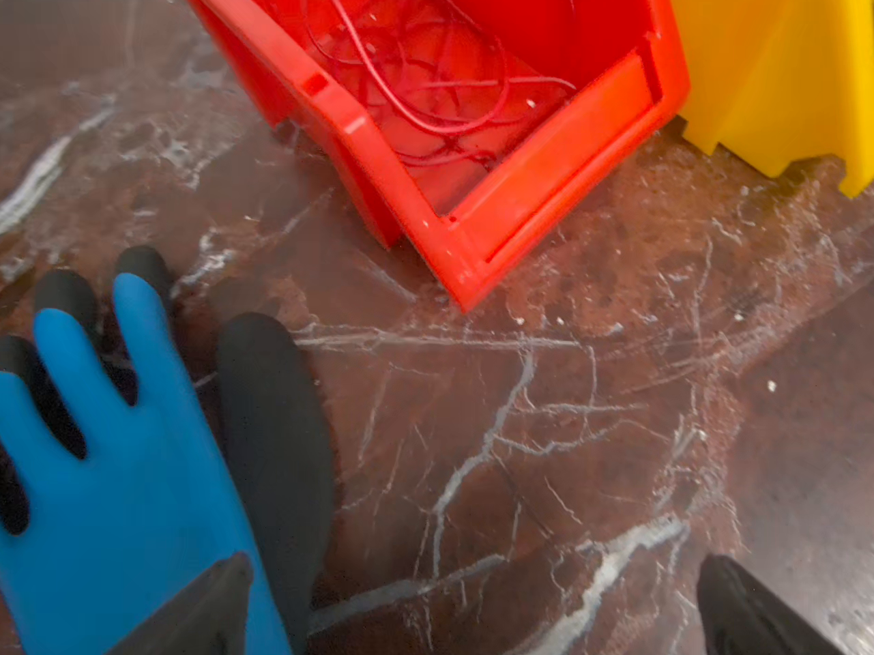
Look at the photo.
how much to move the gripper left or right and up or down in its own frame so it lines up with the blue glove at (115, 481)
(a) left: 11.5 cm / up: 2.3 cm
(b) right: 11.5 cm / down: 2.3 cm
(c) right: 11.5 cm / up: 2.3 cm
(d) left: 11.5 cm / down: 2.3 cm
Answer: (d)
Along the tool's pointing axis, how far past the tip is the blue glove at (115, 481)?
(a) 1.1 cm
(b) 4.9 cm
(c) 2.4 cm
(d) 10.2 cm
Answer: (b)
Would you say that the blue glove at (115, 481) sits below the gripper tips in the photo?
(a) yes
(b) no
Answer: (b)
